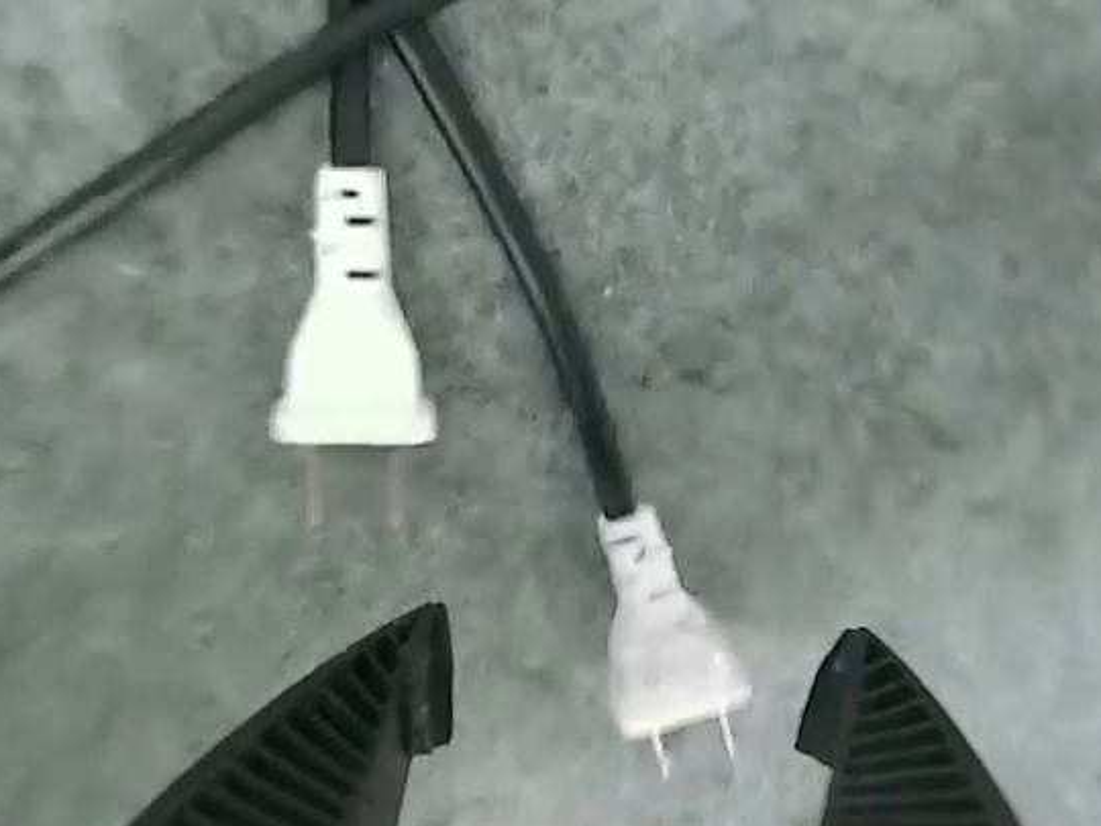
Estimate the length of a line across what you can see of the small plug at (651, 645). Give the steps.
True span ≈ 1.9 cm
Edge pixels: (611, 666), (709, 616)
Span in pixels = √((709 - 611)² + (666 - 616)²) = 110 px
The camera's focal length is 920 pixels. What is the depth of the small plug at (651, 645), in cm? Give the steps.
Depth = focal length · true span / span in pixels = 920 · 1.9 / 110 = 15.9 cm
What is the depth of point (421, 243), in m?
0.143
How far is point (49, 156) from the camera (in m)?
0.134
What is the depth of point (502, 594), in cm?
16.5
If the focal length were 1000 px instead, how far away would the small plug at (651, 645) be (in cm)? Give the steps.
Depth = focal length · true span / span in pixels = 1000 · 1.9 / 110 = 17.3 cm
